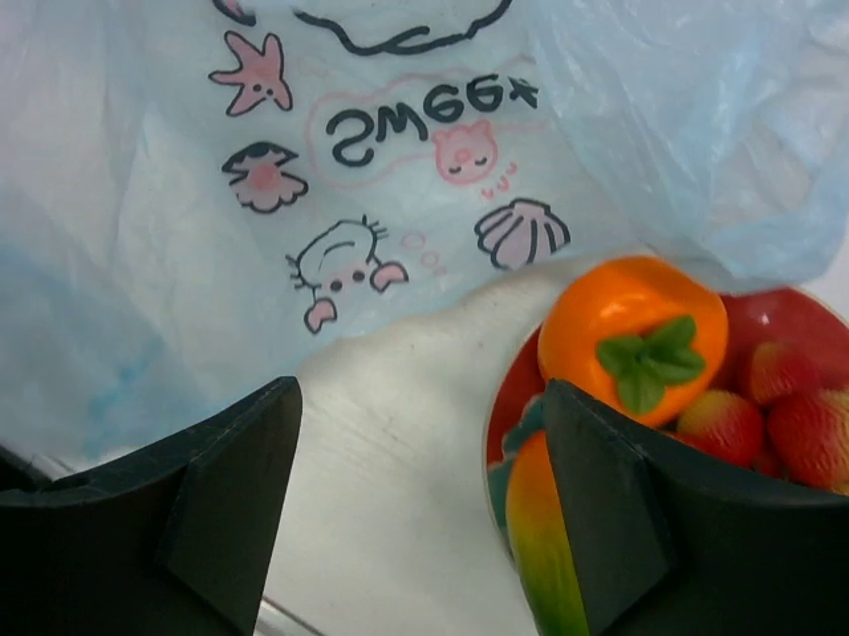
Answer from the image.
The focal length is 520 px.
**Would pulling the bag near 243,184 to the left bring it closer to the centre of the photo?**
No.

**Which half of the picture would contain the part of the bag near 243,184, left or right, after a flip that keeps the left and right edges where they are?**
Left.

